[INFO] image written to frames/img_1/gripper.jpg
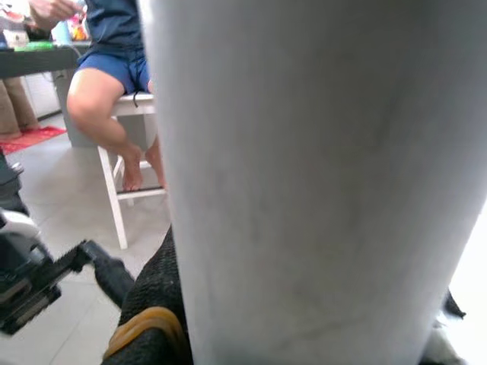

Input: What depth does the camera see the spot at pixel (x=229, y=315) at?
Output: Relative to the camera, the spot at pixel (x=229, y=315) sits at a depth of 6.1 centimeters.
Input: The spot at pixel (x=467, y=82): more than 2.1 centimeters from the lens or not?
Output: yes
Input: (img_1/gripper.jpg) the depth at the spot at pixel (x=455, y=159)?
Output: The spot at pixel (x=455, y=159) lies at roughly 4.6 centimeters from the camera.
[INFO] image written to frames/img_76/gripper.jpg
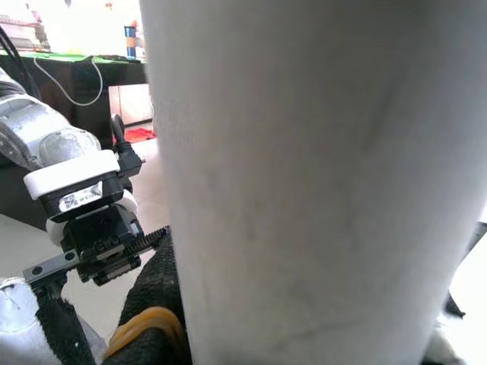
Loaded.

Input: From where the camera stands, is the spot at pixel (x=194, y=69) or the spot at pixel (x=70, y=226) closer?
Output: Comparing the spot at pixel (x=194, y=69) and the spot at pixel (x=70, y=226), the smaller distance from the camera belongs to the spot at pixel (x=194, y=69).
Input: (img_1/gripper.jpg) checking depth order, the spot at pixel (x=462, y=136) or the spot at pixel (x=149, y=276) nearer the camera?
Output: Of the spot at pixel (x=462, y=136) and the spot at pixel (x=149, y=276), nearest the camera position is the spot at pixel (x=462, y=136).
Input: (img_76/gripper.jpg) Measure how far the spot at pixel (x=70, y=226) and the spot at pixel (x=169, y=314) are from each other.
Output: The distance from the spot at pixel (x=70, y=226) to the spot at pixel (x=169, y=314) is 17.0 centimeters.
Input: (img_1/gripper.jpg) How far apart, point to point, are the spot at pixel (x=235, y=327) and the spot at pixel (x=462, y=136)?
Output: The real-world distance between the spot at pixel (x=235, y=327) and the spot at pixel (x=462, y=136) is approximately 5.2 centimeters.
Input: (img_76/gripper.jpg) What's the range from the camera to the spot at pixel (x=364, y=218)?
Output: The spot at pixel (x=364, y=218) has a depth from the camera of 4.7 centimeters.
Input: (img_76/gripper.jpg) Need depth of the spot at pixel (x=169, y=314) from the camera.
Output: The estimated depth of the spot at pixel (x=169, y=314) from the camera is 6.6 centimeters.
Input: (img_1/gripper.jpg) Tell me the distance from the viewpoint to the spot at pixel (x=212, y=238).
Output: Along the camera's viewing axis, the spot at pixel (x=212, y=238) is 5.6 centimeters out.
